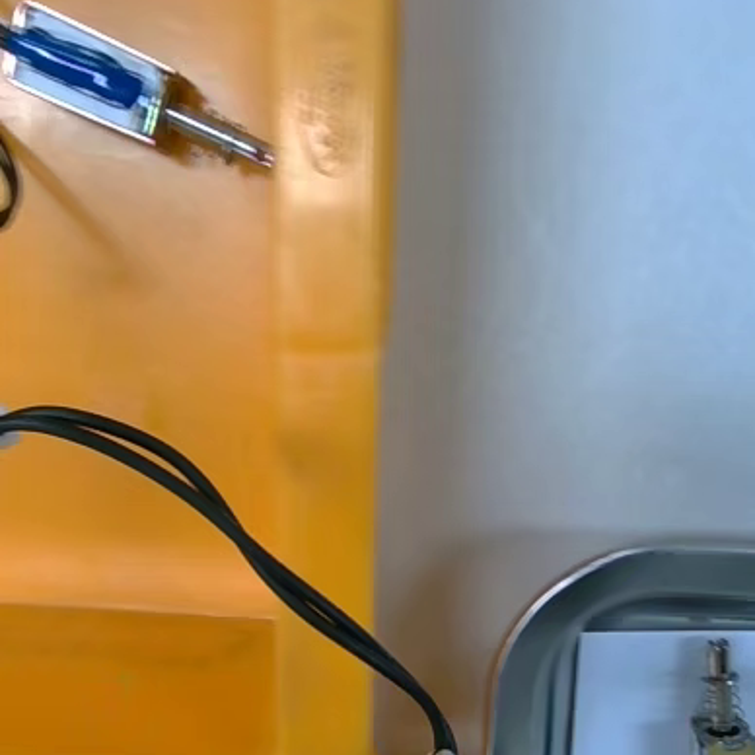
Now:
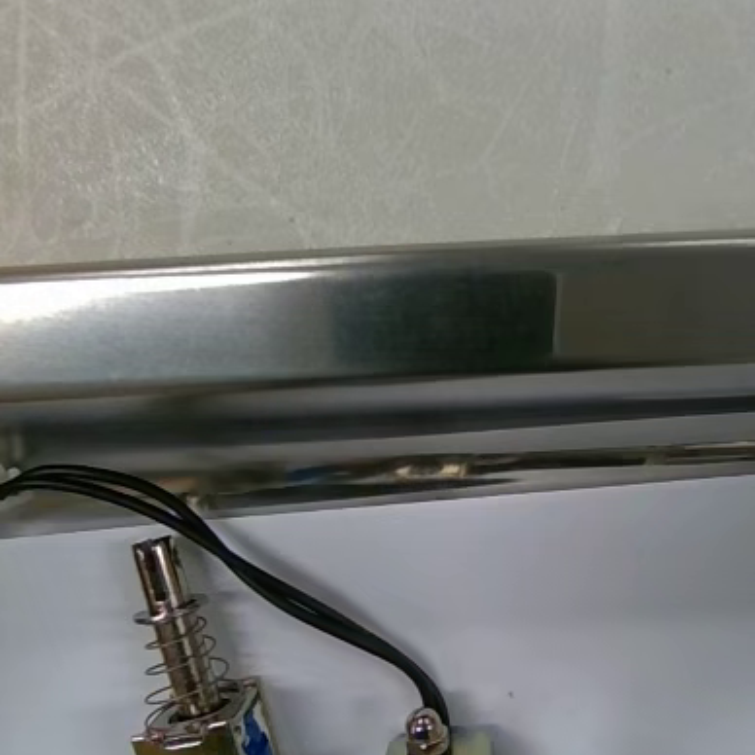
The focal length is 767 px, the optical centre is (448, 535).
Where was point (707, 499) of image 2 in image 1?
out of view
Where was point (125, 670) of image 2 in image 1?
[672, 703]
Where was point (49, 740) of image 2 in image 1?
[617, 737]
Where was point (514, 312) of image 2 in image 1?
out of view
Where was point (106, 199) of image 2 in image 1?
[725, 471]
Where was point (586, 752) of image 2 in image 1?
out of view
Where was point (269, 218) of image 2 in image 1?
out of view
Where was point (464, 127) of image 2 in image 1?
out of view
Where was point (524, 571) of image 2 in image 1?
out of view
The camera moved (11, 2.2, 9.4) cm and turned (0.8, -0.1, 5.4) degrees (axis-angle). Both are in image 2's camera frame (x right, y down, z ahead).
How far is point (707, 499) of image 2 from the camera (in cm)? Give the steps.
Same point in image 1: out of view, so can't triangulate
Depth ≈ 10.5 cm
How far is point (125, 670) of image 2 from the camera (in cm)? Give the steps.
Same point in image 1: (672, 703)
Lens distortion: small
Corrected for the turn = (672, 703) rotated by (-0.8, 0.1, -5.4) degrees = (689, 692)
Shift in x = 689 - 125 = 564 px
Pixels from centre = 689 - 448 = 241 px
Depth = (focal length * move right - pixels from centre * move ahead) / shift = (767 * 11 - 241 * 9.4) / 564 = (8437 - 2265.4) / 564 = 6171.6 / 564 = 10.9 cm
